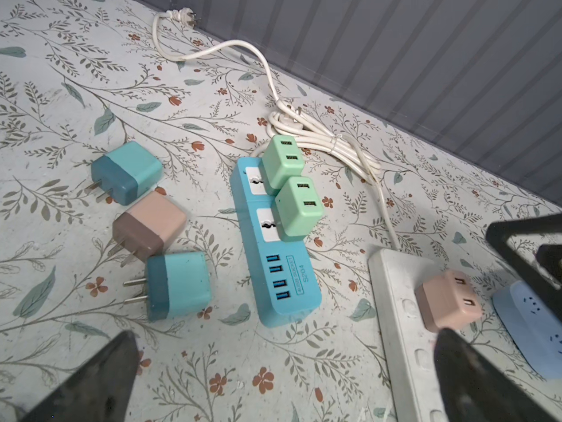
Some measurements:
sideways move needed to align with the pale blue rounded socket block at (558, 352)? A rough figure will do. Write numbers in words.
=> Thirty-one centimetres to the right
I want to know the distance between the gripper fingertips and the brown-pink plug at (446, 297). A rough figure will do. Write numbers in words.
=> Twenty-three centimetres
fingertips to the pale blue rounded socket block at (558, 352), forward component along the approach axis only? A rough figure will do. Write numbers in words.
=> Fifteen centimetres
How far ahead of the fingertips is the blue power strip at (283, 278), measured along the gripper's pointing direction? A rough figure will do. Write numbers in words.
=> Thirteen centimetres
Before grasping the white power strip at (401, 271), does the gripper need to go left?
=> No
Given the wrist camera frame, should the end effector be moved up or down to point directly at the pale blue rounded socket block at (558, 352)?
=> Down
